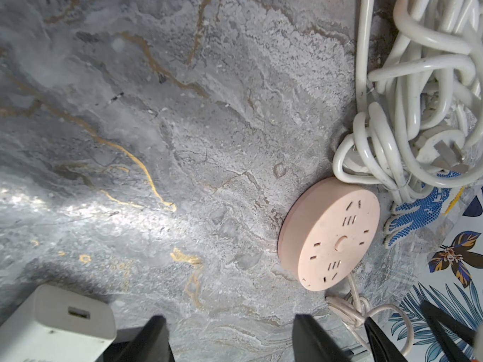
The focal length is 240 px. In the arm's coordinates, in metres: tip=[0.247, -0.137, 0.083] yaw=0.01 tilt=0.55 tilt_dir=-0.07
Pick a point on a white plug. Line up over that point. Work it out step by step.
White plug: pixel (37, 344)
Spot straight below the gripper: (170, 230)
Offset right in the image ≈ -0.073 m
Offset up in the image ≈ -0.017 m
Image right, in the arm's axes = (cos(yaw), sin(yaw)) = (cos(0.01), sin(0.01)) = (1.000, 0.010)
Image up, in the arm's axes = (-sin(yaw), cos(yaw)) = (-0.010, 1.000)
Move = offset right * image right + offset up * image up = -0.073 * (1.000, 0.010) + (-0.017) * (-0.010, 1.000) = (-0.073, -0.018) m
Goal = tip + move = (0.247, -0.137) + (-0.073, -0.018) = (0.174, -0.155) m
Length of the move = sqrt((-0.073)^2 + (-0.018)^2) = 0.075 m
Already lined up (within 0.02 m)? 0.075 >= 0.02, so no
